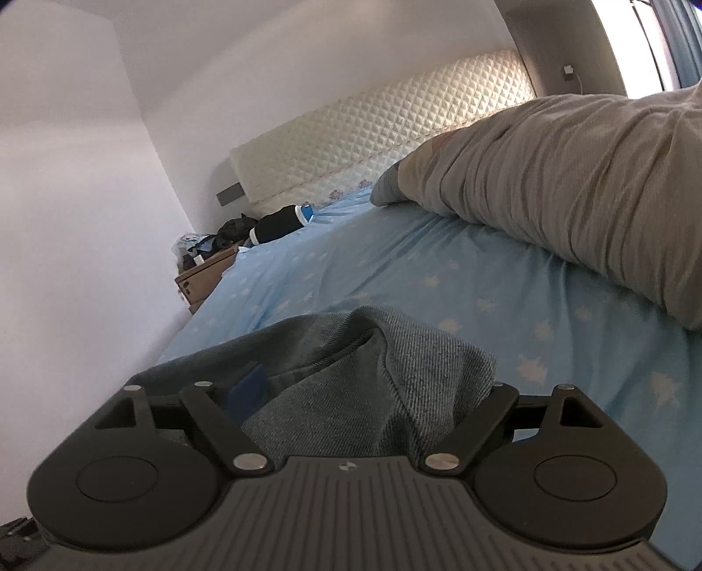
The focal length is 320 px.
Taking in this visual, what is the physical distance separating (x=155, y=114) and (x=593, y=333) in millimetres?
2219

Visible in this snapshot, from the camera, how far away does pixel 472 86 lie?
1.369 meters

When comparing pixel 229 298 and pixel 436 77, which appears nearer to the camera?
pixel 229 298

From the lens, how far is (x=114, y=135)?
1293mm

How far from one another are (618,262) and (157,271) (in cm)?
169.2

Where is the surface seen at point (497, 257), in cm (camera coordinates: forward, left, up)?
(48.7, -24.2, 5.0)

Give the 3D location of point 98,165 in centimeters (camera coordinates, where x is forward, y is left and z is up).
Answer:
(116.0, 117.4, 58.4)

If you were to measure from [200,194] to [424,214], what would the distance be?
4.856 feet

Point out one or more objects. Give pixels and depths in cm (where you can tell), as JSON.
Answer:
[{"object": "quilted cream headboard", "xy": [373, 132], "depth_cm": 150.3}, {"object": "light blue bedsheet", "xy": [439, 272], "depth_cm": 53.0}, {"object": "grey-beige duvet", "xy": [571, 185], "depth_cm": 28.2}, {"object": "wooden nightstand", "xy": [206, 277], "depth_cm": 151.5}, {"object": "jeans", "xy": [351, 387]}]

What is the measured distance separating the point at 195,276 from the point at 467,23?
6.528 feet

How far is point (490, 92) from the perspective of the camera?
1.369 metres

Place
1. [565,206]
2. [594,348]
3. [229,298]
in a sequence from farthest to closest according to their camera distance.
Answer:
[229,298], [565,206], [594,348]

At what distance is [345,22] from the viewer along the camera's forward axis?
1.336 m

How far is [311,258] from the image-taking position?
902 mm

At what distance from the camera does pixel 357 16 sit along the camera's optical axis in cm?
131.8

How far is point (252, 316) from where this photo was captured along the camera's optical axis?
696 millimetres

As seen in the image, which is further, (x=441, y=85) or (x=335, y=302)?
(x=441, y=85)

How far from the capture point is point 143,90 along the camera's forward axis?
149.0cm
